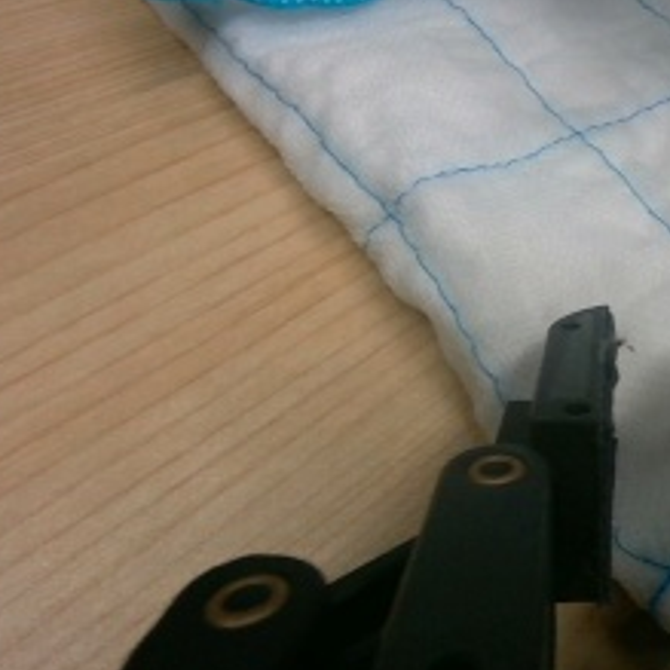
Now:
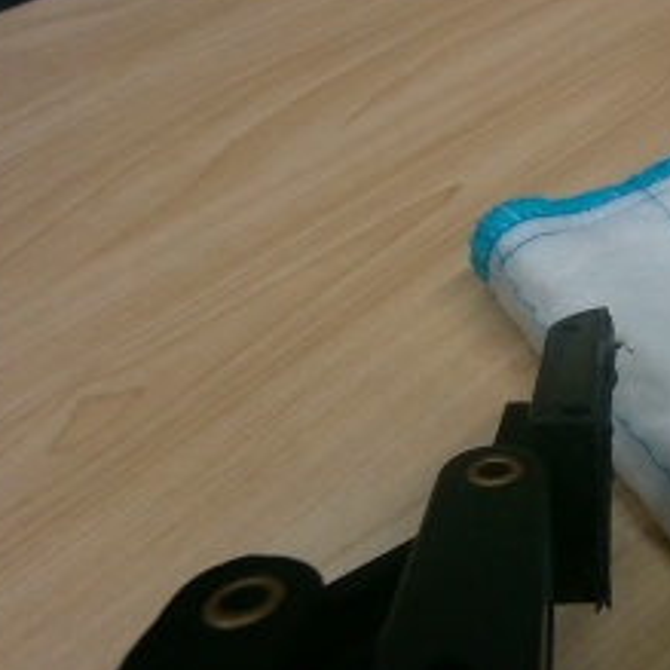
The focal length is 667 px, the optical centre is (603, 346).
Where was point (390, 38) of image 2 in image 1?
out of view
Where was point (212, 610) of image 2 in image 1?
on the gripper
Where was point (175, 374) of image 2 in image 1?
out of view
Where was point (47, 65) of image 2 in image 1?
out of view
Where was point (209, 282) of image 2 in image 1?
out of view
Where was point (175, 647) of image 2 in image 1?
on the gripper
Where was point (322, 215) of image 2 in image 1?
out of view
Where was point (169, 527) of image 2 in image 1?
out of view
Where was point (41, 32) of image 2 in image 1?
out of view
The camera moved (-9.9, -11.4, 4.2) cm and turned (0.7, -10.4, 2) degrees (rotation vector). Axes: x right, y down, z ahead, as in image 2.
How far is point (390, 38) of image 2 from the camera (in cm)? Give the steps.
Match in image 1: out of view, so can't triangulate
Depth by eye ~ 22.5 cm
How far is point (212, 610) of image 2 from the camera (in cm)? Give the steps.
Match in image 1: it moves with the camera, so can't triangulate
Depth by eye ~ 5.9 cm
